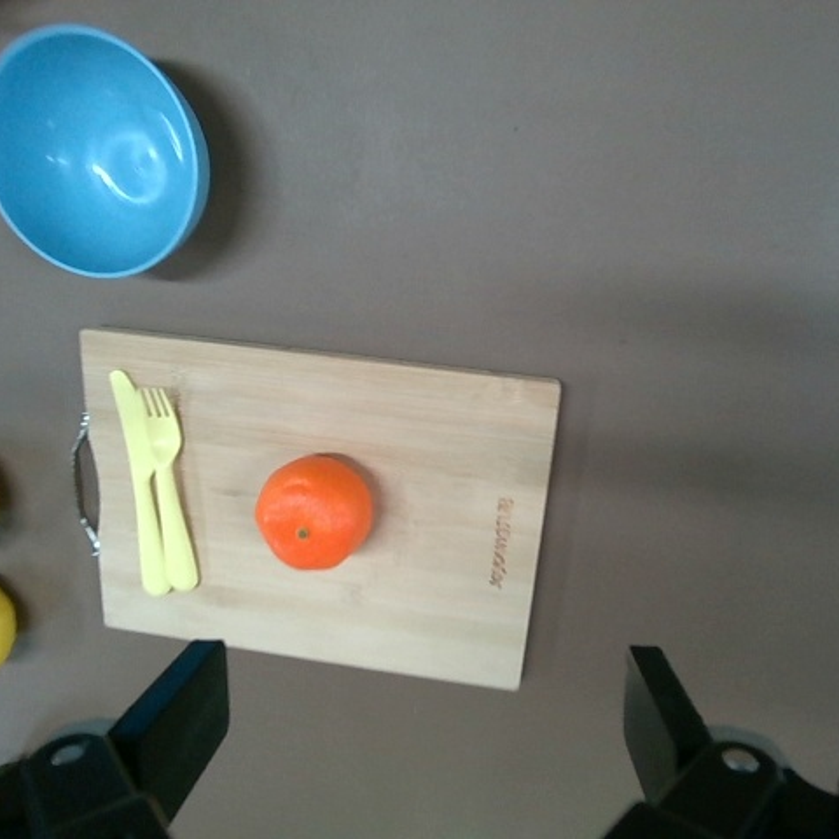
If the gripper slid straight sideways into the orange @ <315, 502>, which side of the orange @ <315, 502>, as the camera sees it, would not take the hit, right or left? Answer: left
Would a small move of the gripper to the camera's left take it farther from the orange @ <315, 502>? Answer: no
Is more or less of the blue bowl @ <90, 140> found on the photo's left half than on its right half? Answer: more
